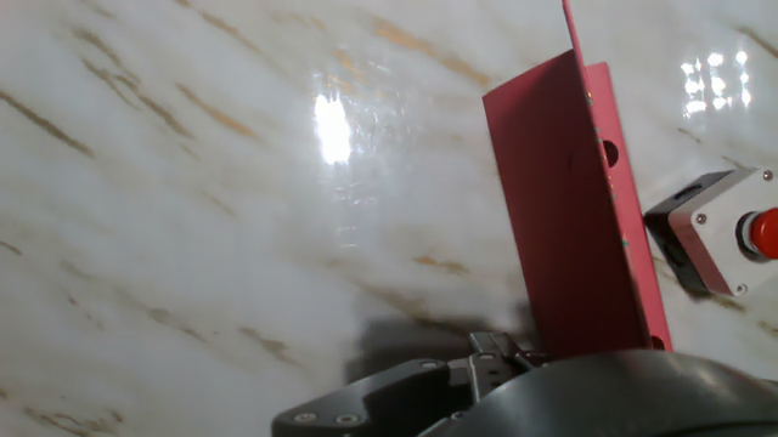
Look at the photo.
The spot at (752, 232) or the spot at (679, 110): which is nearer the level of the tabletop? The spot at (679, 110).
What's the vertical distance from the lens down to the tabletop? 437 millimetres.
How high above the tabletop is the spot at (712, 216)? 66 millimetres.
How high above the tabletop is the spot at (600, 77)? 30 millimetres.
